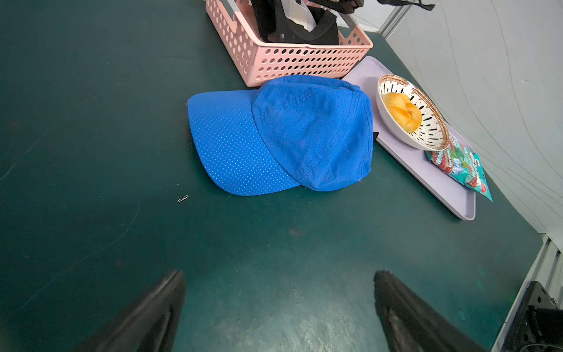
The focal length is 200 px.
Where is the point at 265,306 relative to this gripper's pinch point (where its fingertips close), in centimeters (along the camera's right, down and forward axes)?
(-1.4, 8.6, 11.4)

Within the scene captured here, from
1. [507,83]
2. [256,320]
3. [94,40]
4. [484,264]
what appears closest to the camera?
[256,320]

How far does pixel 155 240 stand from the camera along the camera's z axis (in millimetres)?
199

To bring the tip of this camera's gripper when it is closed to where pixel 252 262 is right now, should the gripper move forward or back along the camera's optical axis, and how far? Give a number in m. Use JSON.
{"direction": "forward", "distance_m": 0.128}

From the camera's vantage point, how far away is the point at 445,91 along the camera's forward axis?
0.615 m

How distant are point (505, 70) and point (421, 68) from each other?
20.0 cm

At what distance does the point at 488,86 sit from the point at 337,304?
690 millimetres

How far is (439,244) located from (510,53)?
52.0 cm

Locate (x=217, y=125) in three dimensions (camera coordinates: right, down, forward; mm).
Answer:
(-73, -51, 240)

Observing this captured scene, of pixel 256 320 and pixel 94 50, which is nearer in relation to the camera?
pixel 256 320

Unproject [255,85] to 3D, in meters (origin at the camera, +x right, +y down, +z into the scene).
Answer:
(-0.039, -0.136, 0.341)

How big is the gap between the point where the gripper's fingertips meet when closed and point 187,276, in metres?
0.144

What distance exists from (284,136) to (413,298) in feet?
0.663

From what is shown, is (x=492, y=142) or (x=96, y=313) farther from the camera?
(x=492, y=142)

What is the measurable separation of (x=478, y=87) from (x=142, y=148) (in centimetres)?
81.4

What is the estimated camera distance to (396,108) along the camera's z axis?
417 millimetres

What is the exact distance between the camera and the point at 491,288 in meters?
0.346

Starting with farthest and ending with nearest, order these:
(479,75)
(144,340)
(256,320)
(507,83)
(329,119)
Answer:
(479,75) > (507,83) > (329,119) > (256,320) > (144,340)

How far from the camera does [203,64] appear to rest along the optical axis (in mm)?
323

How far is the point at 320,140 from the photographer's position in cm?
24.6

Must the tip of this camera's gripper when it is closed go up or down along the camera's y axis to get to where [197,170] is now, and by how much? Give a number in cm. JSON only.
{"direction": "up", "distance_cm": 5.0}

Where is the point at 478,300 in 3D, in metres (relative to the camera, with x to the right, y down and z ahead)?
(0.331, 0.201, 0.324)

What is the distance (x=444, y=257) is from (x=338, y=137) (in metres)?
0.288

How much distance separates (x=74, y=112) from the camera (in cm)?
22.1

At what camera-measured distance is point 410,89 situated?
1.633 feet

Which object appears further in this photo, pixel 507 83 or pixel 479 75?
pixel 479 75

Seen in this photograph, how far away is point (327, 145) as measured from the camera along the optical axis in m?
0.249
